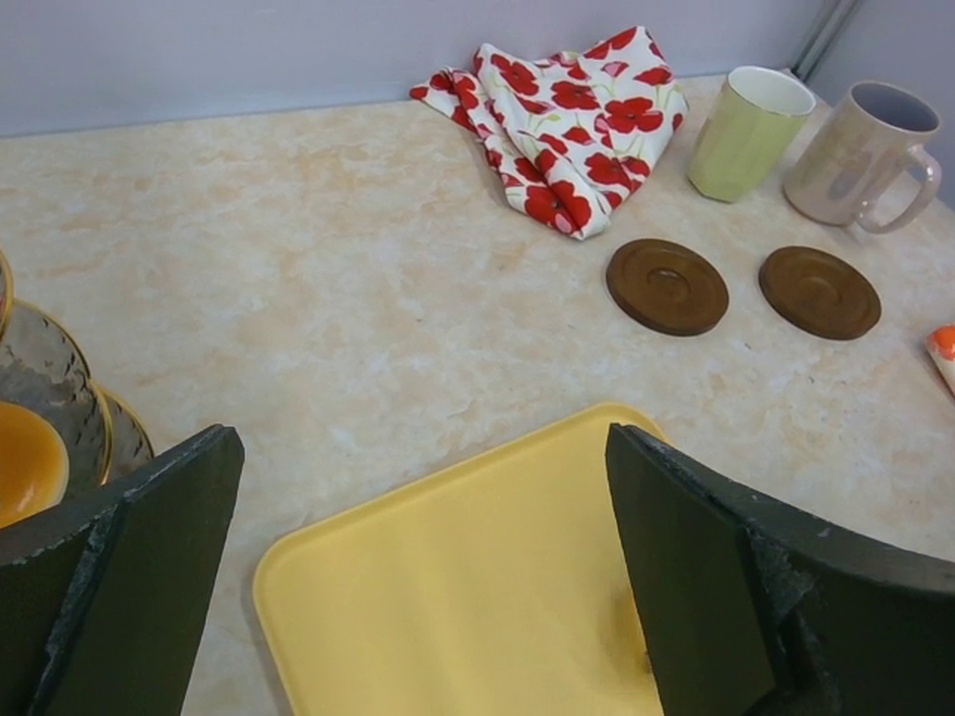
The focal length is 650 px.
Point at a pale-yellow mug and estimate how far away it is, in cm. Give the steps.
Position in the image: (764, 105)
Edges: (712, 111), (779, 157)
Size in pixels = sqrt((779 - 712)^2 + (157 - 111)^2) = 81 px
Actual size: about 7.8 cm
Distance = focal length * actual size / size in pixels = 650 * 7.8 / 81 = 62.6 cm
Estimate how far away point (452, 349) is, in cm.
51.4
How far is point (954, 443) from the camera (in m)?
0.518
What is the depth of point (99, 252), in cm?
53.0
